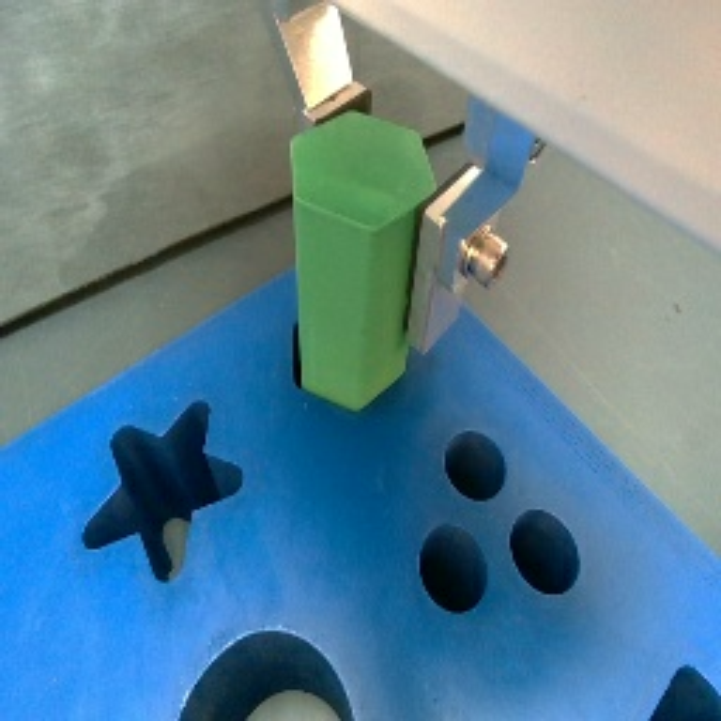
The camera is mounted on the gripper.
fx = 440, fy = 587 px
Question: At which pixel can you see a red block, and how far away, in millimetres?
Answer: Not in this picture

